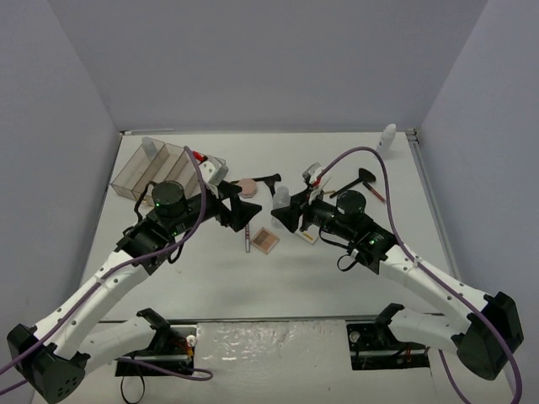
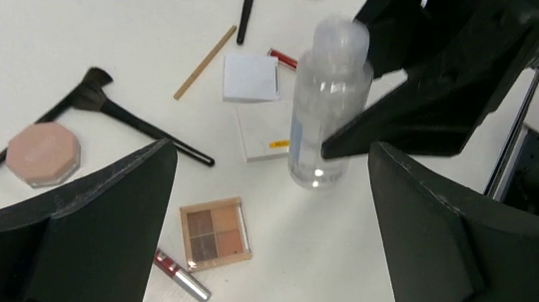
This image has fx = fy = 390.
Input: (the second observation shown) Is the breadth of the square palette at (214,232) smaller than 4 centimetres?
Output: no
